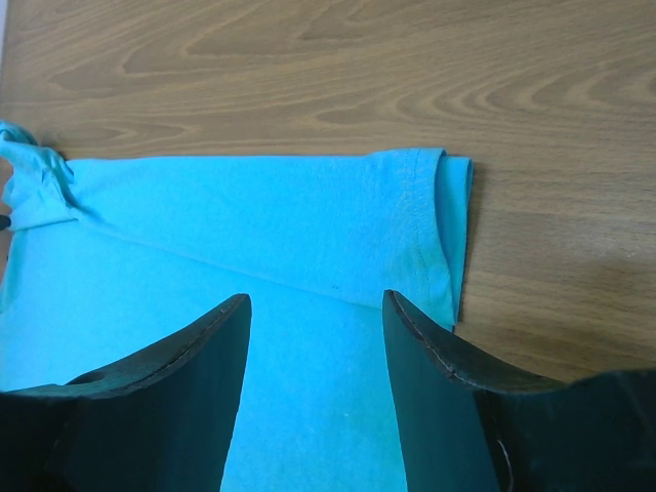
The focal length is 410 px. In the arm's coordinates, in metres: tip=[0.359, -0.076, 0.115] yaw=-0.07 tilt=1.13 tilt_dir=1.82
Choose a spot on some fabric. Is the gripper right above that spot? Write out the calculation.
Fabric: pixel (128, 246)
Going straight down, the gripper lands at: (411, 304)
Error right in the image: about -0.279 m
Error up in the image: about 0.061 m
Image right, in the arm's axes = (cos(yaw), sin(yaw)) = (cos(-0.07), sin(-0.07)) = (0.998, -0.070)
Image up, in the arm's axes = (-sin(yaw), cos(yaw)) = (0.070, 0.998)
Move = error right * image right + error up * image up = -0.279 * (0.998, -0.070) + 0.061 * (0.070, 0.998) = (-0.274, 0.080) m
Goal = tip + move = (0.359, -0.076) + (-0.274, 0.080) = (0.085, 0.004) m
Length of the move = sqrt((-0.274)^2 + 0.080^2) = 0.285 m
Lined up (within 0.02 m)? 0.285 >= 0.02, so no
